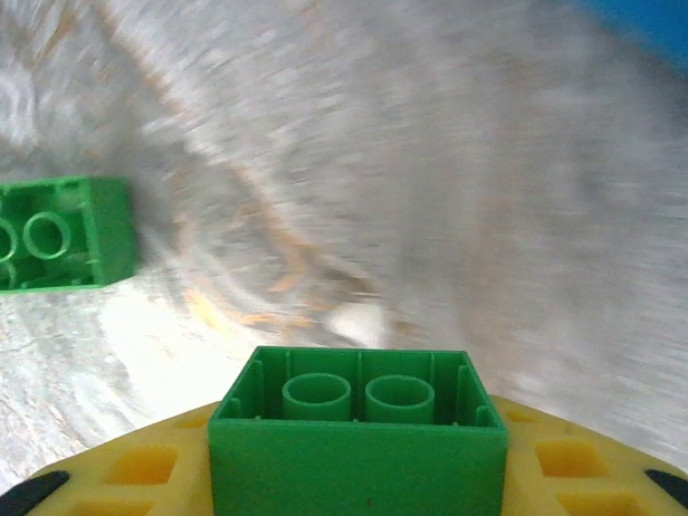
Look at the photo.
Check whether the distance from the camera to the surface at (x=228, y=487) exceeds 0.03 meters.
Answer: yes
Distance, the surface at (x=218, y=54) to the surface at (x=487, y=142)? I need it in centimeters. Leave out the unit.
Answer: 8.7
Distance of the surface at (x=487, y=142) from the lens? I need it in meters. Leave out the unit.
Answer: 0.131
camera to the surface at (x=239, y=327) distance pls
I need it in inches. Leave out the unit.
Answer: 5.8
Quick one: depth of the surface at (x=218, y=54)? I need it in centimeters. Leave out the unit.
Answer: 13.4
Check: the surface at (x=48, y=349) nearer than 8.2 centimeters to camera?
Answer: no
